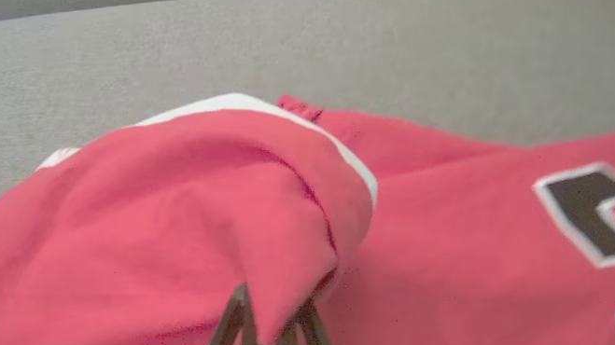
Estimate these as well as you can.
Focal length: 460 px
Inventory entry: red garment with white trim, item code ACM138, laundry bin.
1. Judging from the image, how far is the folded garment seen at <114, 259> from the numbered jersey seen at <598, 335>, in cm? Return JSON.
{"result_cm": 17.4}
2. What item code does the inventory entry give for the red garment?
ACM138
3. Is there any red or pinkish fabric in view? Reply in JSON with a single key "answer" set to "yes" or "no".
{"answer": "yes"}
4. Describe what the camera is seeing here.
A pinkish-red piece of fabric with white trim lies bunched and folded over on a plain grey surface. Part of a dark marking with a white outline shows at the right edge, and the dark tips of a gripper are at the bottom, against the fabric.
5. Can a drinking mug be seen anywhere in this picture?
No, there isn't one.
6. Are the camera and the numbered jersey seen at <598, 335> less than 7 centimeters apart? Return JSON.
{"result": false}
